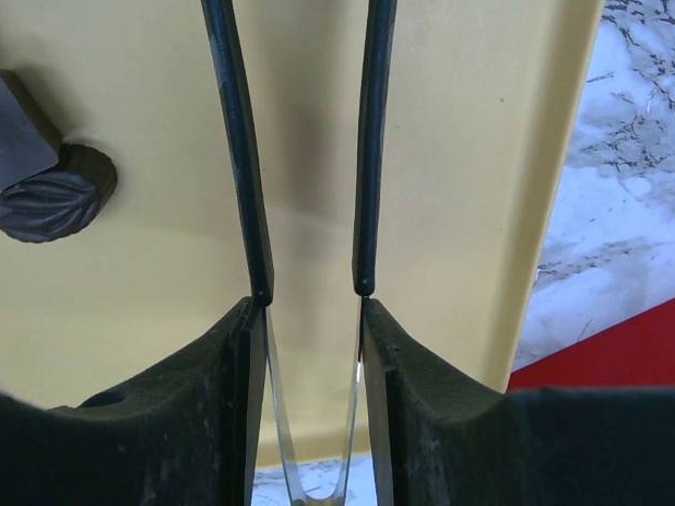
(1) Which half of a non-mirrored copy of this photo contains the marble @ (673, 208), left or right?
Solution: right
(2) If the wrist camera were remounted upside down, on which side of the marble @ (673, 208) would the gripper show up in its photos, left or right?
Solution: right
